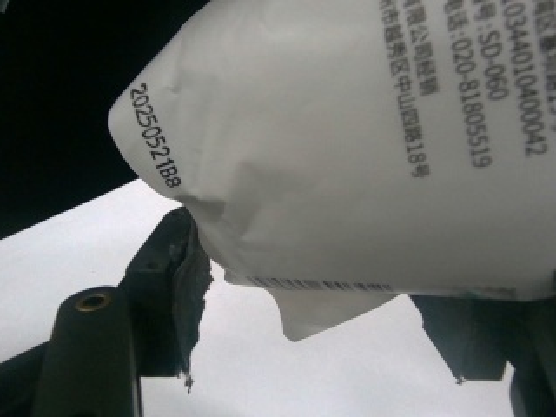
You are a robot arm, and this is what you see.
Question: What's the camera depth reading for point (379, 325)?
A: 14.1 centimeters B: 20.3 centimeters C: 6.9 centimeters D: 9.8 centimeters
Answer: B

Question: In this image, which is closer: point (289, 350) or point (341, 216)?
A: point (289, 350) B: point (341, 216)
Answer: B

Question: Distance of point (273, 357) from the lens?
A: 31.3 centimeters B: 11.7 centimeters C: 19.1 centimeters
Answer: C

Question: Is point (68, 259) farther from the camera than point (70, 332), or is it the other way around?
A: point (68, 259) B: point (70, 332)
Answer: A

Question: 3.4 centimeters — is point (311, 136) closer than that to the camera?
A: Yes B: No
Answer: B

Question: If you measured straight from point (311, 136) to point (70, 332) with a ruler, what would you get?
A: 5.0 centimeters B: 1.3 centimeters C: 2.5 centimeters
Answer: A

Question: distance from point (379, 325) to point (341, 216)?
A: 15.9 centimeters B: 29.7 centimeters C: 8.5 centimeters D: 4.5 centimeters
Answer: A

